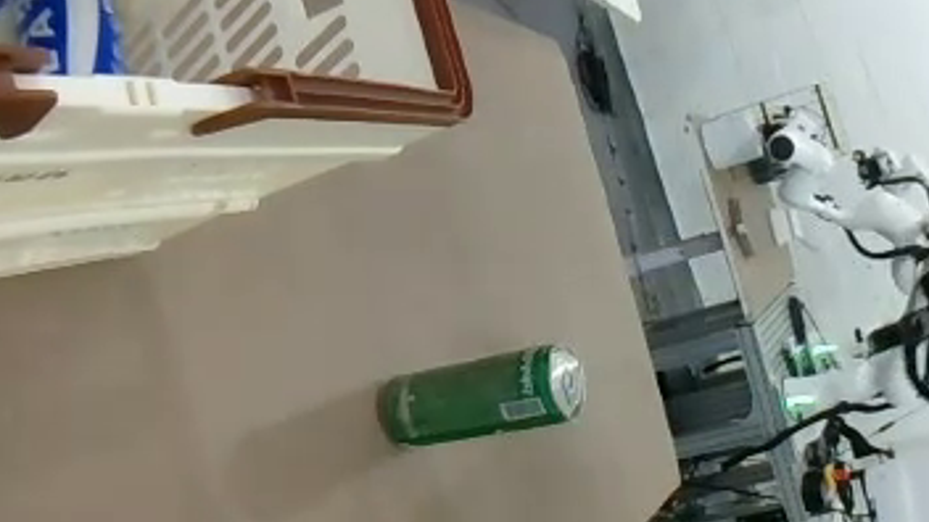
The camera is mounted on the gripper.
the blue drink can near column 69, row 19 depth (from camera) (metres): 0.40
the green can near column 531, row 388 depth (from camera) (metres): 0.63
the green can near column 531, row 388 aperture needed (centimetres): 5
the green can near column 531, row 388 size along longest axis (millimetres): 147
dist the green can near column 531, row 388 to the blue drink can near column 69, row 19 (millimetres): 364
